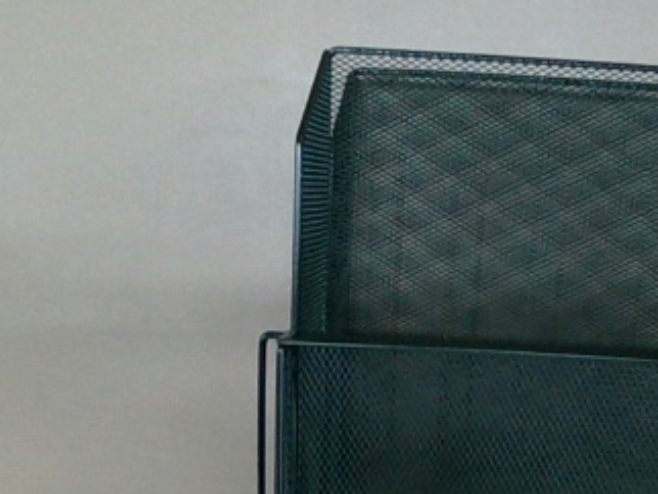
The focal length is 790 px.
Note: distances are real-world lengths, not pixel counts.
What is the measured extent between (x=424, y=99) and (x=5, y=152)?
254mm

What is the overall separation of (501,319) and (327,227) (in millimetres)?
130

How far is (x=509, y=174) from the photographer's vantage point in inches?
18.26

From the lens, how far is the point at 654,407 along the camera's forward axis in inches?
17.87

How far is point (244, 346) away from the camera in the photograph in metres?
0.498

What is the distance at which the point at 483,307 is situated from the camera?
0.471 metres

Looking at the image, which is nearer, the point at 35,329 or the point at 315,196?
the point at 315,196

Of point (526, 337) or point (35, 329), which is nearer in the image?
point (526, 337)

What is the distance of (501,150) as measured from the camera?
464mm

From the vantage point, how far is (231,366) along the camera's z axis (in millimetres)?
499

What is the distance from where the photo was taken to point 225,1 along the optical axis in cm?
48.7

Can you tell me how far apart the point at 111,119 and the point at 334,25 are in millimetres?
144

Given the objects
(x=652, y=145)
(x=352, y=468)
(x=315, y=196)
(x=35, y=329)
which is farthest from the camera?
(x=35, y=329)

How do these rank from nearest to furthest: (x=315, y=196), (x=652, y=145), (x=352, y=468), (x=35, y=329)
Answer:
(x=315, y=196) → (x=652, y=145) → (x=352, y=468) → (x=35, y=329)

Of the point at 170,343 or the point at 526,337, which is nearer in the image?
the point at 526,337

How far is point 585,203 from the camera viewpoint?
458 millimetres

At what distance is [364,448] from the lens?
48.4cm

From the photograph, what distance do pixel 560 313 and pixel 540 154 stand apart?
0.313 feet

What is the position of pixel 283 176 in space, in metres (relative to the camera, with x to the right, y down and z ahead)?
(-0.026, -0.041, 0.488)

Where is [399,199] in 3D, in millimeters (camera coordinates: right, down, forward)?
(43, -28, 474)

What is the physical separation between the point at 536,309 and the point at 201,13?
0.262 m

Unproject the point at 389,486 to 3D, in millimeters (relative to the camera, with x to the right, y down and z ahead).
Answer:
(38, 150, 482)

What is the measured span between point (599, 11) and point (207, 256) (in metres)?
0.273
